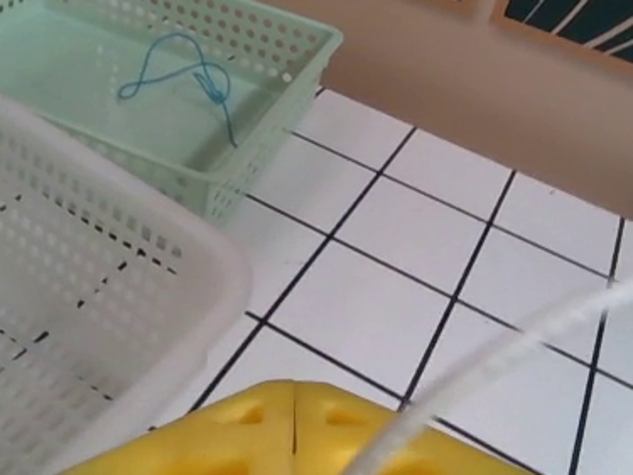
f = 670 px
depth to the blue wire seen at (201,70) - 648 mm
